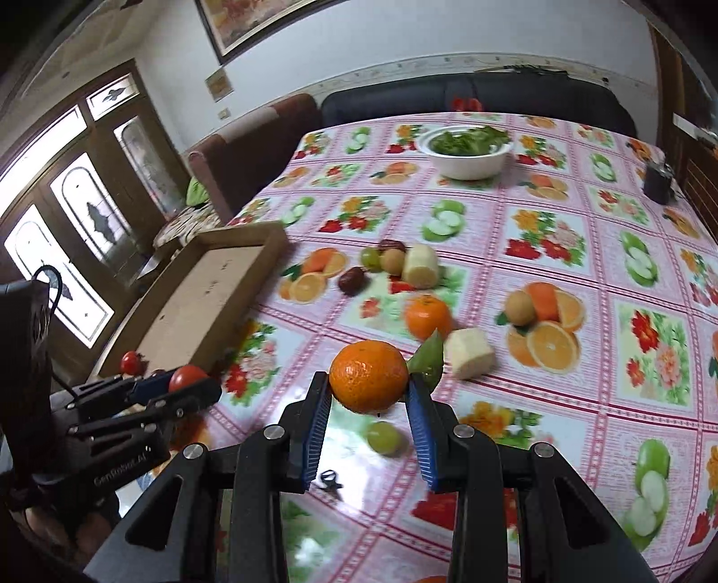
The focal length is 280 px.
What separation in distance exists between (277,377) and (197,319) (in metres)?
0.164

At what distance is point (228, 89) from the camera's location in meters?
1.634

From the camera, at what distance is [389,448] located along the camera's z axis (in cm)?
15.7

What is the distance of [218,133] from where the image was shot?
43.11 inches

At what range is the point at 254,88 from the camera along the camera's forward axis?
5.213 ft

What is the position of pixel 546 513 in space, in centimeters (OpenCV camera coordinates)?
(4.3, 4.9, 4.1)

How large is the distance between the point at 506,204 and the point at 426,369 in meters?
0.282

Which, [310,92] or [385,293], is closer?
[385,293]

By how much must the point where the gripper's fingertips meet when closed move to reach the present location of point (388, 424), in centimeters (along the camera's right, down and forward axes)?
(1.3, 3.7, 3.5)

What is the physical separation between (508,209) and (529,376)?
0.220 m

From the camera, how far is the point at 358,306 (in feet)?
0.858

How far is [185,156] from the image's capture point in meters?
2.434

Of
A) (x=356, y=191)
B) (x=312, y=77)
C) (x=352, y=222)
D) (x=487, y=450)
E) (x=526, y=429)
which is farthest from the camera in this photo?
(x=312, y=77)

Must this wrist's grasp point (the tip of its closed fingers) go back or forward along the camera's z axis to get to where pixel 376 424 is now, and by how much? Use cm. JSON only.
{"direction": "forward", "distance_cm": 3.6}

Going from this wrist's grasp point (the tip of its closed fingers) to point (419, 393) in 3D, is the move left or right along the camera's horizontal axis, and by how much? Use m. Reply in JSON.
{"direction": "right", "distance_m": 0.019}

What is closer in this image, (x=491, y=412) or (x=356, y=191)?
(x=491, y=412)

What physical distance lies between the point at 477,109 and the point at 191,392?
142.9cm

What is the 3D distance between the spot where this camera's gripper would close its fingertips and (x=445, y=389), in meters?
0.083

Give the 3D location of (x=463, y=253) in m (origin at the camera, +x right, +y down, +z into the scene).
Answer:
(0.100, -0.057, 0.269)

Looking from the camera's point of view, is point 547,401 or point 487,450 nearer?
point 487,450

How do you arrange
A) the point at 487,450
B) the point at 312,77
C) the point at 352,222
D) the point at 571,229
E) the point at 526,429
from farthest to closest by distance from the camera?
the point at 312,77
the point at 352,222
the point at 571,229
the point at 526,429
the point at 487,450

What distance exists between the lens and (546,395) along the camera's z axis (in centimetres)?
15.8

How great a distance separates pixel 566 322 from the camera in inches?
7.34

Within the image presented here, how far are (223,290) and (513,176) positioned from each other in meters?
0.447

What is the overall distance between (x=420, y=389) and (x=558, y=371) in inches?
5.45

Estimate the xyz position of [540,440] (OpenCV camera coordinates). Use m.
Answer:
(0.114, 0.087, 0.140)

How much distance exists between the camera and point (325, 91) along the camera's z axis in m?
1.489
